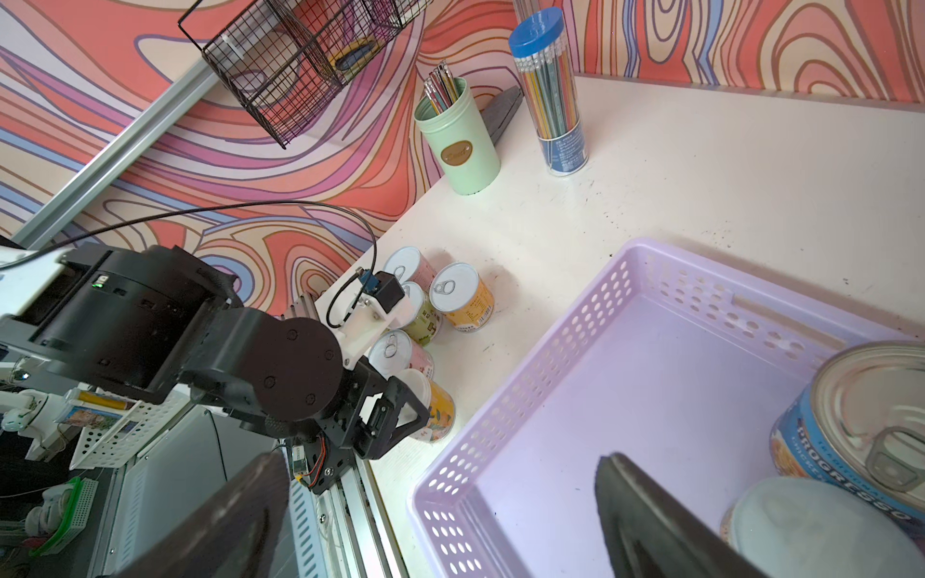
Relative to where the gripper currently aims, the white-topped tin at pixel x=821, y=525 lies 21.0 centimetres right and 10.4 centimetres down.
Along the tool axis, the white-topped tin at pixel x=821, y=525 sits beyond the tool tip by 4.7 centimetres.
